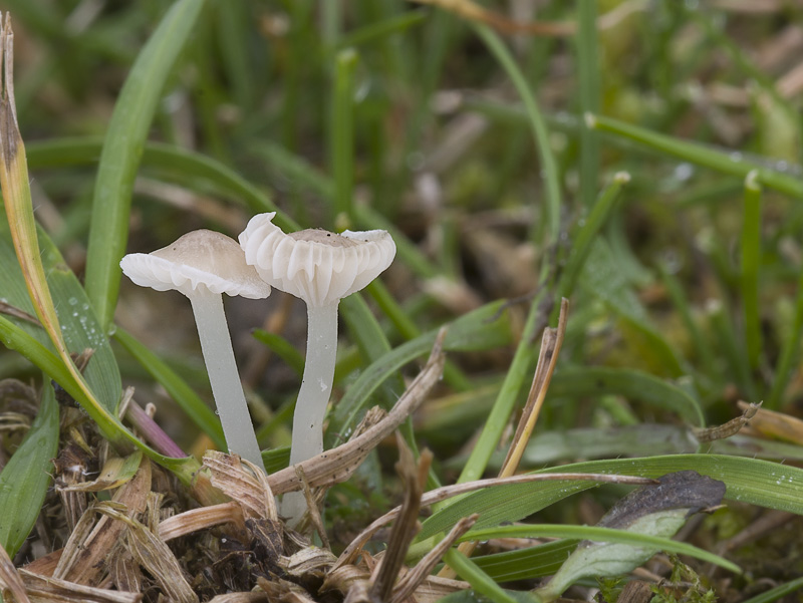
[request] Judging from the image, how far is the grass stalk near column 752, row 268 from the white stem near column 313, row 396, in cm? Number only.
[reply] 6.3
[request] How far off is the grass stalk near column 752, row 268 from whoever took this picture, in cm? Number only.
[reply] 14.2
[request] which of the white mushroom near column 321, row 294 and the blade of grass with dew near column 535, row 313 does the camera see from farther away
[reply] blade of grass with dew
